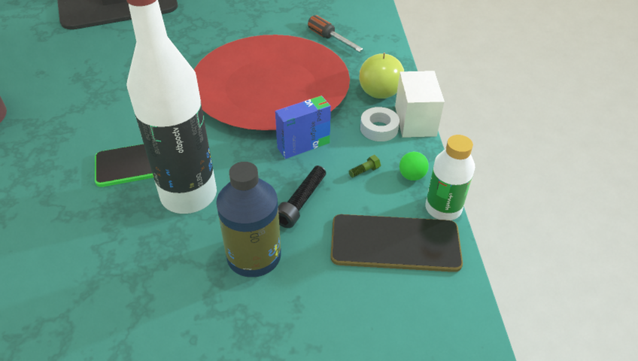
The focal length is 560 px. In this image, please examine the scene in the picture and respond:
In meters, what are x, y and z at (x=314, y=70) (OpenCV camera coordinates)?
(-0.008, -0.187, 0.946)

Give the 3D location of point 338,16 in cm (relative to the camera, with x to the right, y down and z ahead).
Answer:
(3.9, -31.9, 108.1)

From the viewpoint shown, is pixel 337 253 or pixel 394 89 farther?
pixel 394 89

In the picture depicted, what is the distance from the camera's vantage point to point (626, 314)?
1598 mm

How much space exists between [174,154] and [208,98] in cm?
24.2

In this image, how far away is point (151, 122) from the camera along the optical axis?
0.62 metres

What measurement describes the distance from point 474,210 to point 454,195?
122.7 centimetres

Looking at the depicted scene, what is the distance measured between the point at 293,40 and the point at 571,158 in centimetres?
144.3

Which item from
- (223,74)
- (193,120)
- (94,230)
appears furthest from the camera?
(223,74)

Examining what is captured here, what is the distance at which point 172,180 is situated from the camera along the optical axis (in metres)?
0.69

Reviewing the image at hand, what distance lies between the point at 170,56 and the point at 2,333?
354 millimetres

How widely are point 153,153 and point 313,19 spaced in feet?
1.59

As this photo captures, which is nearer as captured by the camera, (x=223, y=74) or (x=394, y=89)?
(x=394, y=89)

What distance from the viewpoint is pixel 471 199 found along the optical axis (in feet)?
6.23

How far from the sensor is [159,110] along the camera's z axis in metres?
0.61

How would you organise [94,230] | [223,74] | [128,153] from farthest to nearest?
[223,74] → [128,153] → [94,230]

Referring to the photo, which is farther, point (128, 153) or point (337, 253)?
point (128, 153)

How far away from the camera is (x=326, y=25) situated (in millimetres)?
1008

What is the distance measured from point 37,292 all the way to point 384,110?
529 millimetres

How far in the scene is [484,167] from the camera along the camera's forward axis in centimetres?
200.8

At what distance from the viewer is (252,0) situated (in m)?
1.12

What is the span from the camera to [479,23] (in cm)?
268.8

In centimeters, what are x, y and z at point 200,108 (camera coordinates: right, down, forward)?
(-13.8, -8.4, 65.1)
